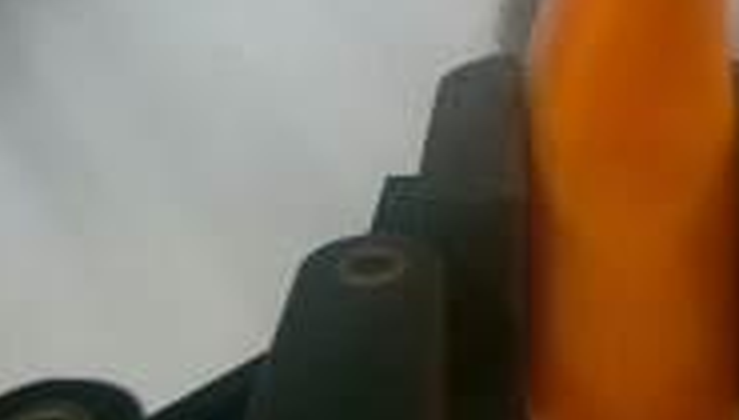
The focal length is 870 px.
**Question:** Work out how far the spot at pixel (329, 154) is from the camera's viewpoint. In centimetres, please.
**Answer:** 17.2 centimetres

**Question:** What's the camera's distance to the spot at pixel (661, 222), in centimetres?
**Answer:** 7.7 centimetres

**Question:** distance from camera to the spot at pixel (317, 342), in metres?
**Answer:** 0.066 metres

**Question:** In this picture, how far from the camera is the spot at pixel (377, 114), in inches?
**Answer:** 6.5 inches

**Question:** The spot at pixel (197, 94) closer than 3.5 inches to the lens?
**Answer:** No

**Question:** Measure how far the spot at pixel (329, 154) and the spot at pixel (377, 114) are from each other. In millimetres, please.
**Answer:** 13 millimetres

